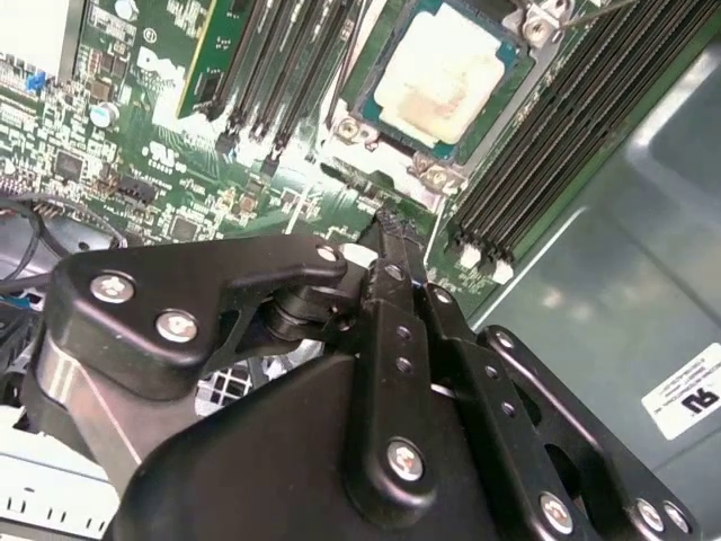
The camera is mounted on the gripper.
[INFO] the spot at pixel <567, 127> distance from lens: 0.198 meters
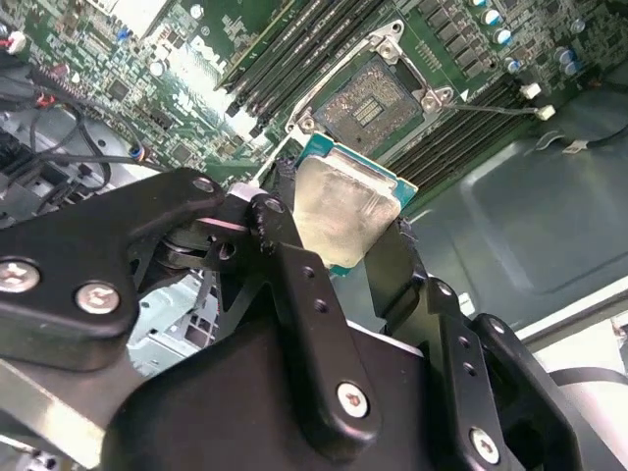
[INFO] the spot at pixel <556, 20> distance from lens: 0.237 meters
